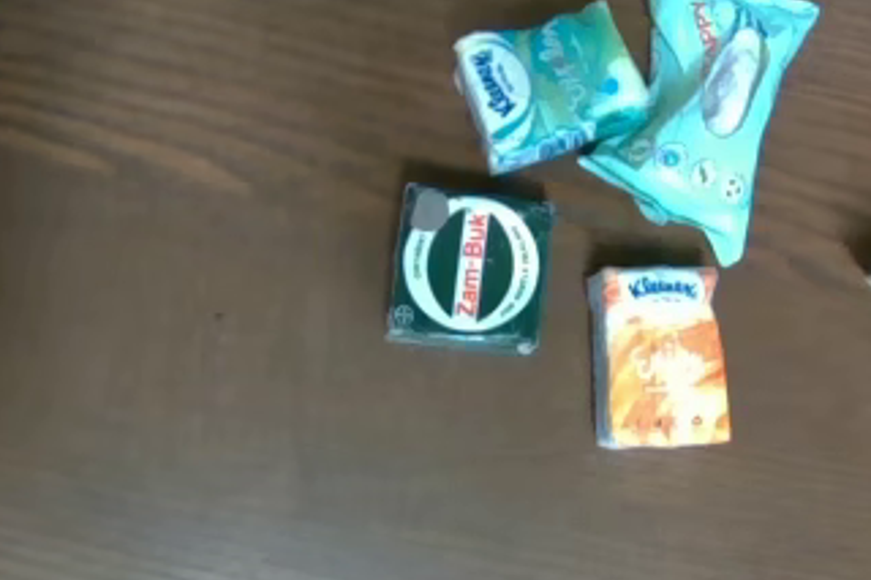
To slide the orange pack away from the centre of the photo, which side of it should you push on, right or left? left
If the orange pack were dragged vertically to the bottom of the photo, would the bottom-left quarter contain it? no
